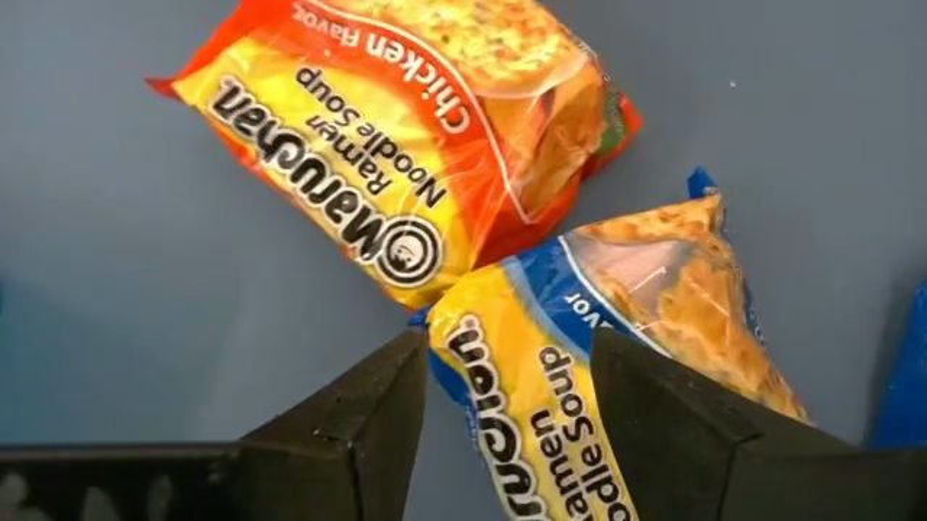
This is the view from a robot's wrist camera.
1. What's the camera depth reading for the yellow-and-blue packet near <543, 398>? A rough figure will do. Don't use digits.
thirteen centimetres
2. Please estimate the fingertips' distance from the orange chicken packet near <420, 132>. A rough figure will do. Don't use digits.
eight centimetres
